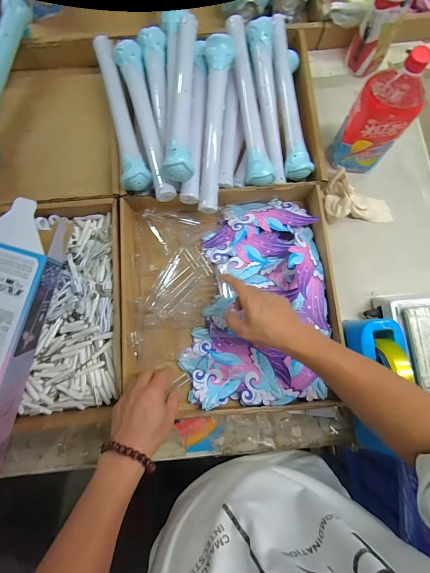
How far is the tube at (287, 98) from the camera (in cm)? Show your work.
Edges: (283, 16), (300, 180)
Physical span ≈ 31.5 cm
Span in the image = √((300 - 283)² + (180 - 16)²) = 165 px
Focal length ≈ 300 px
Distance from the camera = focal length × physical span / span in the image = 300 × 31.5 / 165 = 57.3 cm
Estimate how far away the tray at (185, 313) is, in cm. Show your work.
Edges: (122, 282), (334, 282)
Physical span ≈ 37.4 cm
Span in the image = 334 - 122 = 212 px
Distance from the camera = focal length × physical span / span in the image = 300 × 37.4 / 212 = 52.9 cm
